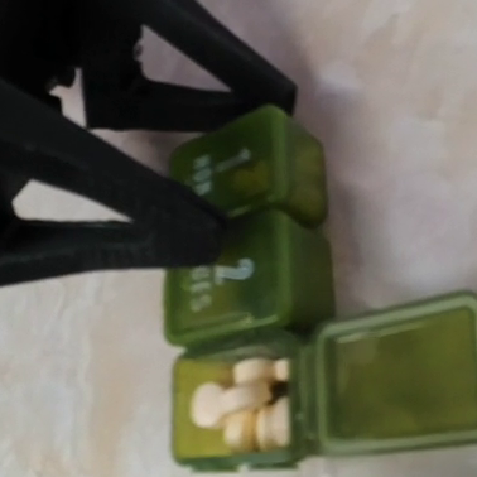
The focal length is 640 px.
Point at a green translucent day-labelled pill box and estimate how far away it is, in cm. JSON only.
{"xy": [258, 163], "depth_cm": 15.9}
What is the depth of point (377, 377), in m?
0.12
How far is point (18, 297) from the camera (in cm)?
24.8
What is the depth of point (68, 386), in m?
0.21
